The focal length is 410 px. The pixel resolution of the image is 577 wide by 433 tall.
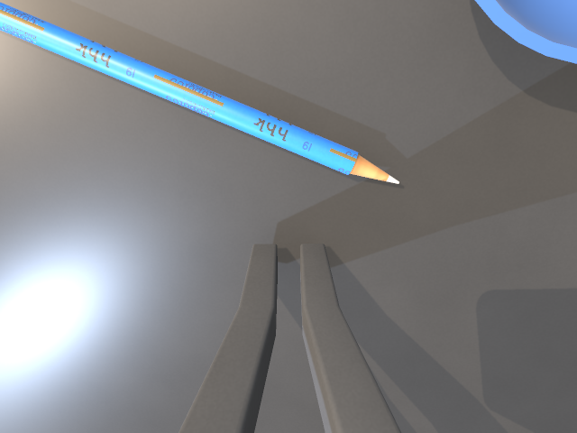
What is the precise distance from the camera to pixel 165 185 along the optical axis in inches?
5.46

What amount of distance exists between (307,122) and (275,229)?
0.038 meters

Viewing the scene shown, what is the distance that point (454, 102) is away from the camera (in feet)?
0.386

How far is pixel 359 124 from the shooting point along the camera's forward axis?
12.3 cm

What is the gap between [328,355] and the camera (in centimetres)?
9.7

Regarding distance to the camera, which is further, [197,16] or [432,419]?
[432,419]

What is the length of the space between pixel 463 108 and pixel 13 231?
163mm

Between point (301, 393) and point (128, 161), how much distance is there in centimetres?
11.3

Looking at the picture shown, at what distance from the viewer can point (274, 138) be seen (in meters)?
0.121

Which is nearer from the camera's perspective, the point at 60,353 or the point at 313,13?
the point at 313,13

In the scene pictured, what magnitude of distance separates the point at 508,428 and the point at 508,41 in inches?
5.59

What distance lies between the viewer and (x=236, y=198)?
0.137m

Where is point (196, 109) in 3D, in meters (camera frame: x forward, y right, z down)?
(0.121, -0.027, -0.032)

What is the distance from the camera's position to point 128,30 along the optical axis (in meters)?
0.121

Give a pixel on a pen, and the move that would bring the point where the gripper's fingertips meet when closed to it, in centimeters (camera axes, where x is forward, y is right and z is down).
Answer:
(187, 94), offset (-2.0, -3.0, -5.0)

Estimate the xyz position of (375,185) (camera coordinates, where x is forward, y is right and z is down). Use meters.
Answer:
(0.130, 0.028, -0.010)

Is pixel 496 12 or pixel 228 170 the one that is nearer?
pixel 496 12

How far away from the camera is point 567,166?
0.395ft
